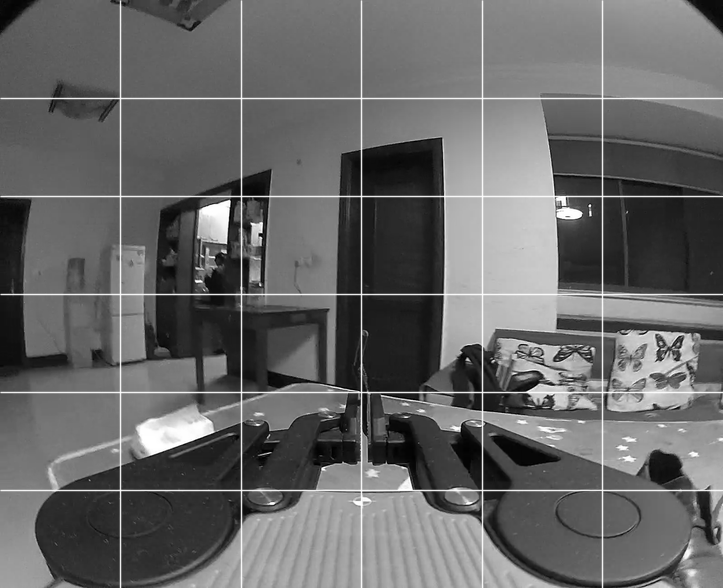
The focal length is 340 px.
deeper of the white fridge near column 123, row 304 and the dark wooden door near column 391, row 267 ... the white fridge
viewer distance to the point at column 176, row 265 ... 3.87 m
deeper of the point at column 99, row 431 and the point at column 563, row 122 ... the point at column 563, row 122
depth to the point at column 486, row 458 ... 0.08 m
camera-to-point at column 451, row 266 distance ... 2.20 m
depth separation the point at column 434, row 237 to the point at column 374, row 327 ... 0.50 m
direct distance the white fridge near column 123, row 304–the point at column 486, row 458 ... 4.29 m
